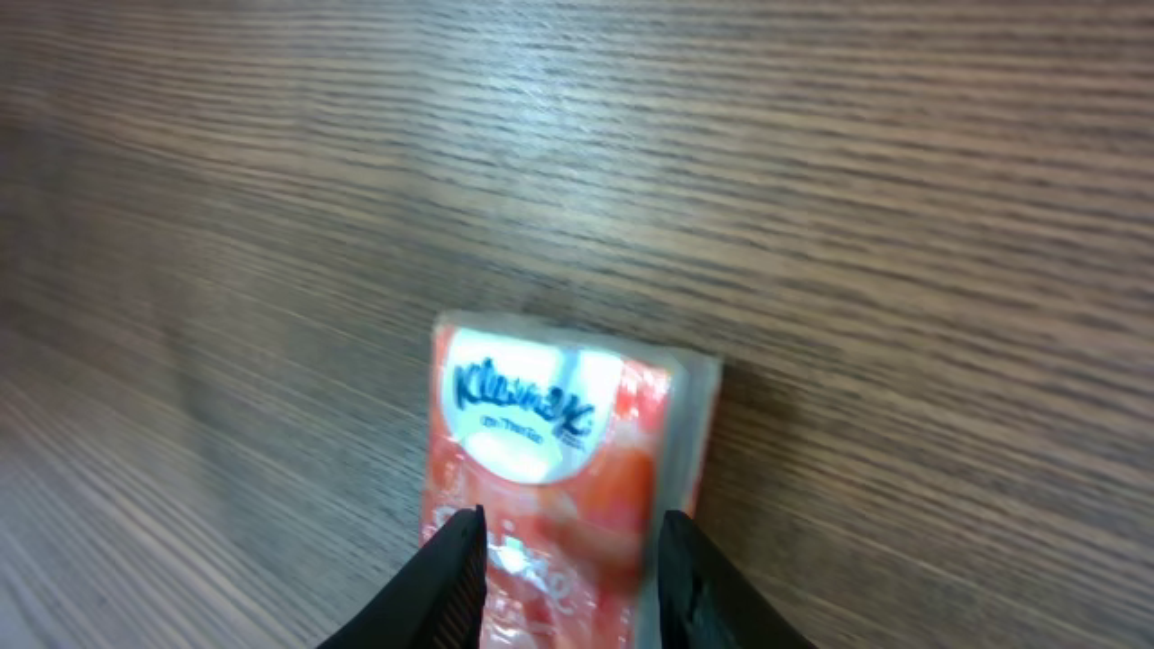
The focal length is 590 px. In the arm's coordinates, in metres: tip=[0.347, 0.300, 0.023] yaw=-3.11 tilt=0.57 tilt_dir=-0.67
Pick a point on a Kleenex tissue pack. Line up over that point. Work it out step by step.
Kleenex tissue pack: at (563, 424)
Spot straight below the gripper: (582, 527)
Gap right in the picture ~ -0.003 m
Gap up in the picture ~ 0.017 m
Picture right, in the arm's axes = (cos(yaw), sin(yaw)) = (cos(-3.11), sin(-3.11)) = (-1.000, -0.032)
Picture up, in the arm's axes = (-sin(yaw), cos(yaw)) = (0.032, -1.000)
Move = gap right * picture right + gap up * picture up = -0.003 * (-1.000, -0.032) + 0.017 * (0.032, -1.000) = (0.004, -0.017) m
Goal = tip + move = (0.347, 0.300) + (0.004, -0.017) = (0.351, 0.283) m
Length of the move = sqrt(0.004**2 + (-0.017)**2) = 0.017 m
Lined up to begin with (within 0.02 m)? 0.017 < 0.02, so yes
